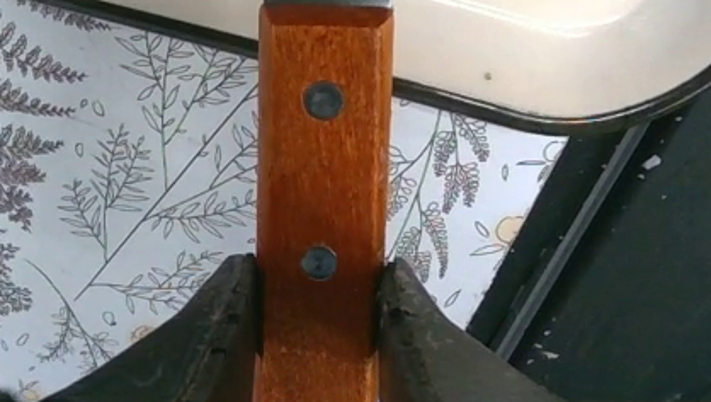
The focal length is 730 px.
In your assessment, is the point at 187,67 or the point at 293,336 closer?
the point at 293,336

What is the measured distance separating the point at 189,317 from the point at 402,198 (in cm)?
12.0

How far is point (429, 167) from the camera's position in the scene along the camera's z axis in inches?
8.31

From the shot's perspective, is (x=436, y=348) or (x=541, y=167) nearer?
(x=436, y=348)

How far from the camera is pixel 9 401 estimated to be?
38mm

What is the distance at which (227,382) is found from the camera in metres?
0.088

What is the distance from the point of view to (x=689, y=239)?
21.8cm

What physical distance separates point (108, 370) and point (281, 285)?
50 mm

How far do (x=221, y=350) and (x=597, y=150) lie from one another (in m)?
0.144

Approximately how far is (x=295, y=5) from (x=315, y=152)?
0.026 m

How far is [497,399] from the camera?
0.078m

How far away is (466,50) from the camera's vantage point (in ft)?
0.587

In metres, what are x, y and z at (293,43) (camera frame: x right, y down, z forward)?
(-0.010, -0.026, 0.120)

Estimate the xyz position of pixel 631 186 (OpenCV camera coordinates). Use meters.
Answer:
(0.078, -0.004, 0.210)

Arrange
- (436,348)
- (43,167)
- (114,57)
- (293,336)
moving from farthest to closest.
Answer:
(43,167), (114,57), (293,336), (436,348)

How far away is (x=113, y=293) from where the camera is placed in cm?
25.1

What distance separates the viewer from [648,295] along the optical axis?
0.232 meters

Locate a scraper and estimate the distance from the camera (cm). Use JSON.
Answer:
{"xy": [325, 155], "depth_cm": 12.5}
